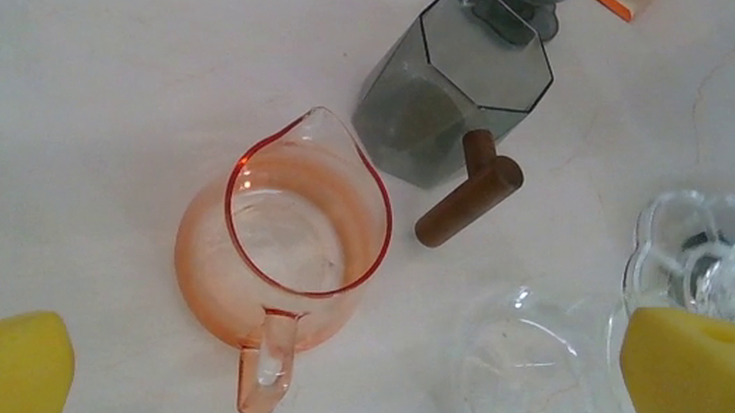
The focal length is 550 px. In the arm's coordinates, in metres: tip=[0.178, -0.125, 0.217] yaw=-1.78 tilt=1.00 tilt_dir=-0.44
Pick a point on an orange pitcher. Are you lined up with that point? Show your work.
Orange pitcher: at (284, 239)
Going straight down, the gripper lands at: (203, 408)
Error right in the picture ≈ 0.037 m
Error up in the picture ≈ 0.088 m
Picture right, in the arm's axes = (cos(yaw), sin(yaw)) = (cos(-1.78), sin(-1.78)) = (-0.208, -0.978)
Picture up, in the arm's axes = (-sin(yaw), cos(yaw)) = (0.978, -0.208)
Move = error right * picture right + error up * picture up = 0.037 * (-0.208, -0.978) + 0.088 * (0.978, -0.208) = (0.078, -0.054) m
New position = tip + move = (0.178, -0.125) + (0.078, -0.054) = (0.256, -0.179) m
Length of the move = sqrt(0.078^2 + (-0.054)^2) = 0.095 m
Lined up (within 0.02 m)? 0.095 >= 0.02, so no
